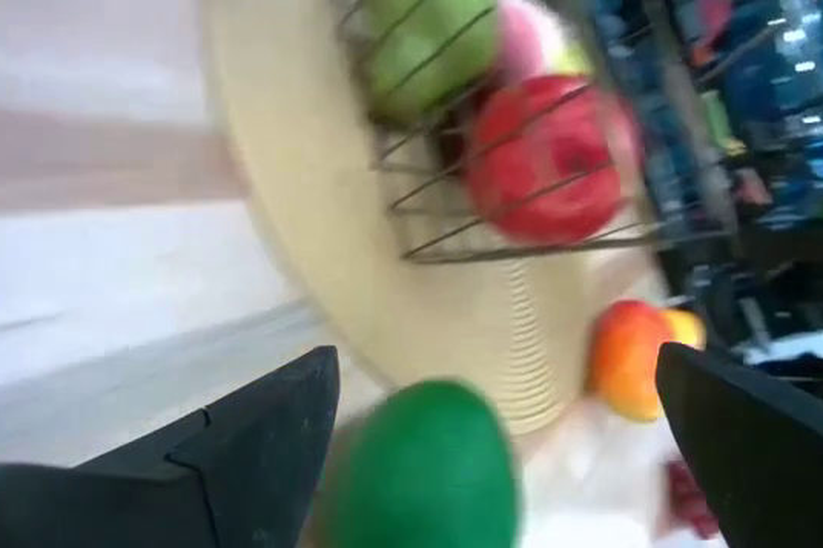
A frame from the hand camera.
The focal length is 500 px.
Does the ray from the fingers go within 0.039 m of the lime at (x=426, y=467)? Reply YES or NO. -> NO
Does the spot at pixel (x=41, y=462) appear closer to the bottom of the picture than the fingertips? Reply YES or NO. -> YES
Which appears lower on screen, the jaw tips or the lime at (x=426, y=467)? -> the lime at (x=426, y=467)
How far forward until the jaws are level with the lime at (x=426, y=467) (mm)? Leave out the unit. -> 31
